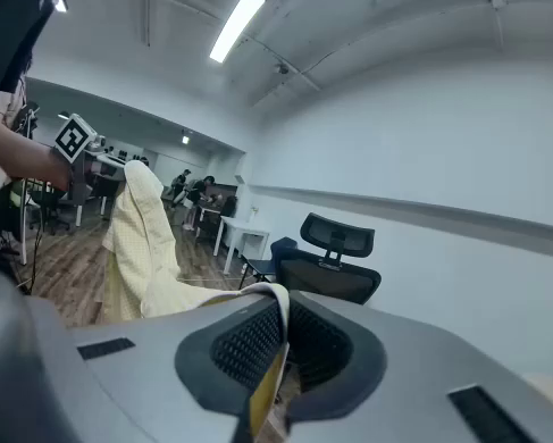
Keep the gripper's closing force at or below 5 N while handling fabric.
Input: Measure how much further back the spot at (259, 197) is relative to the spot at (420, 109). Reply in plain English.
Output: 2.27 m farther.
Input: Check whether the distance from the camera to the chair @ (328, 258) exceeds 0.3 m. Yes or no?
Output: Yes.
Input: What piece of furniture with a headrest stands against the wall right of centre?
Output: A black office chair
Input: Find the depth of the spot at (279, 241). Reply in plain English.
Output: I'd estimate 2.44 m.
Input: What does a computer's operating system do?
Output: It manages the hardware and lets other programs run.
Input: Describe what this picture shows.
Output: A gripper holds a pale yellow cloth in a white-walled office with a wood-look floor, desks, chairs and people in the background.
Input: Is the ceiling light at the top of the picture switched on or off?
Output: Switched on
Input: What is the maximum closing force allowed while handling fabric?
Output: 5 N
